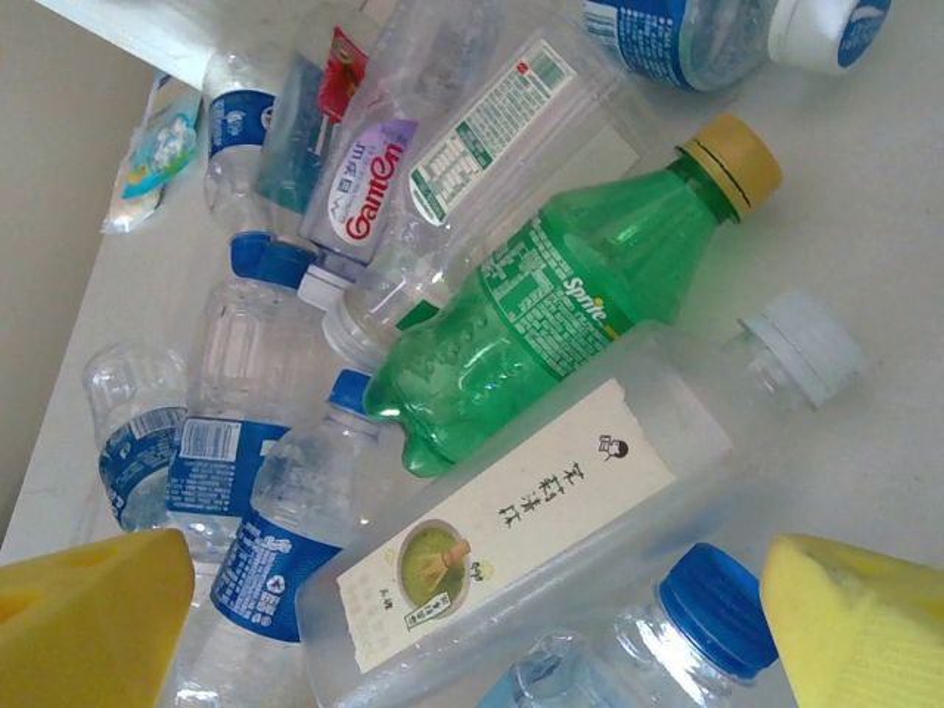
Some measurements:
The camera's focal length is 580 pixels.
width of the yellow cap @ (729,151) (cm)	1.7
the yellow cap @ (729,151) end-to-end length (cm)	2.8
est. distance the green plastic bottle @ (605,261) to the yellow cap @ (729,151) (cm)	5.0
